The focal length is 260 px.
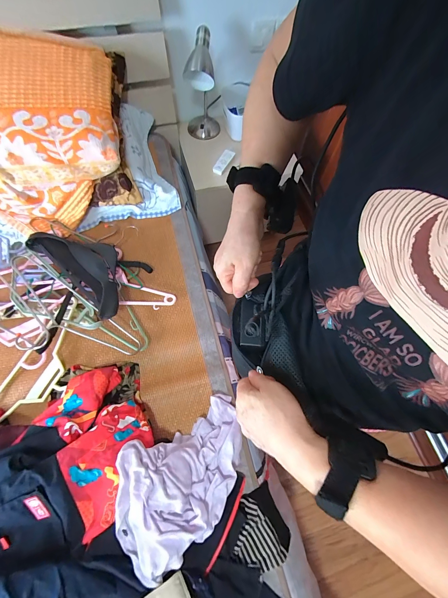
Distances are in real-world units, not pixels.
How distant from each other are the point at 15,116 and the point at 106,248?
0.377 metres

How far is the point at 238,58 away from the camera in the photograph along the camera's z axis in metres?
0.990

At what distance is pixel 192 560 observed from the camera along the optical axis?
1.630 feet

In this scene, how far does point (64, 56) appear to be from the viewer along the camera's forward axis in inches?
28.85

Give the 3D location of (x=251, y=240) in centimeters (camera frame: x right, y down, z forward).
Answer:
(3.3, -7.1, 32.3)

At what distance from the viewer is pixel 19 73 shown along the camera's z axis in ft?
2.223

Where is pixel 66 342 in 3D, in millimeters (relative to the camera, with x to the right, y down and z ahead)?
(-418, 115, 701)

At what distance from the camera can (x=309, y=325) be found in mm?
332

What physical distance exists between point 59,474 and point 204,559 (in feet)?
1.044

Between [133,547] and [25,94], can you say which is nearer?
[133,547]

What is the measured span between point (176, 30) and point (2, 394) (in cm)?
120.5

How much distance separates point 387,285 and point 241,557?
628 millimetres

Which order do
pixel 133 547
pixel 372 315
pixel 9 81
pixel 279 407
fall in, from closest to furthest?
pixel 372 315 → pixel 279 407 → pixel 133 547 → pixel 9 81

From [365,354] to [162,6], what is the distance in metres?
1.125

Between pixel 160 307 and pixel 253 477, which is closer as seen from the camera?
pixel 253 477

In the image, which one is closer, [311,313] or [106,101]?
[311,313]

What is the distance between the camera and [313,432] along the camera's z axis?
0.778 feet

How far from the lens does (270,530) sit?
1.832 feet

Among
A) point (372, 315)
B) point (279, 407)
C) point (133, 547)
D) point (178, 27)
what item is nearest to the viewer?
point (372, 315)

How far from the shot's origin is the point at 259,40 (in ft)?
3.192

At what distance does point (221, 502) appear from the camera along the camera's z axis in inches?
21.22

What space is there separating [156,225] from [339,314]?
0.741m

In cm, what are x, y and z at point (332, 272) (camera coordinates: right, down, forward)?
(10.4, -2.5, 25.4)
